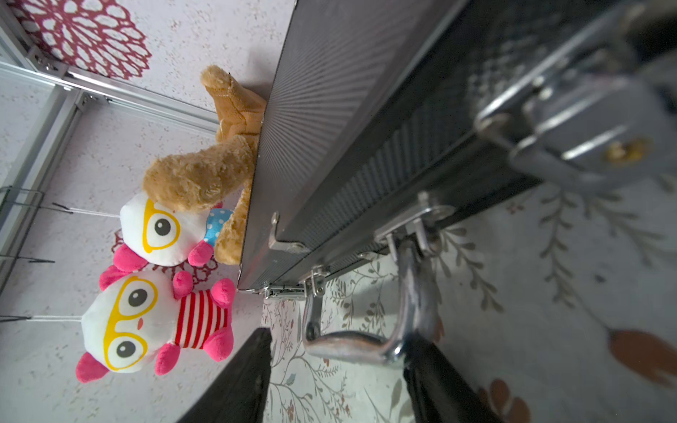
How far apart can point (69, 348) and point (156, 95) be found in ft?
1.34

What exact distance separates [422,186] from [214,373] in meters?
0.51

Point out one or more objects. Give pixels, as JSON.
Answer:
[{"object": "silver handle", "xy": [354, 346]}]

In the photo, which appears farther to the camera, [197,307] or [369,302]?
[197,307]

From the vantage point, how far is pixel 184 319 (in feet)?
1.19

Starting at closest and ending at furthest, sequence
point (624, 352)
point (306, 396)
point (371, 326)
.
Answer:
point (624, 352) → point (371, 326) → point (306, 396)

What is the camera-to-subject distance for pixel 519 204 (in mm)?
79

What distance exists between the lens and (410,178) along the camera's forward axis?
0.220 feet

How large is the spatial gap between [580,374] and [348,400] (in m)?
0.12

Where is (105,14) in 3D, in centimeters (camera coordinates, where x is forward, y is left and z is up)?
(33.0, 32.5, 25.6)

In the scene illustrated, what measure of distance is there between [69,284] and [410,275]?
532mm

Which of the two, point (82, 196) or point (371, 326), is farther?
point (82, 196)

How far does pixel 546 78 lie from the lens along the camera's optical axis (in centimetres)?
3.7

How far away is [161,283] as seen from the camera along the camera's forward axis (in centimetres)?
36.4

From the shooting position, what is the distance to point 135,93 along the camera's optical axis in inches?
17.57

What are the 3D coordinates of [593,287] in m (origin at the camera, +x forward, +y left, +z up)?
(0.062, -0.064, -0.018)

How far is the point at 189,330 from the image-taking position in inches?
14.31

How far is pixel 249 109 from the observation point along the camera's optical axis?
0.35 m
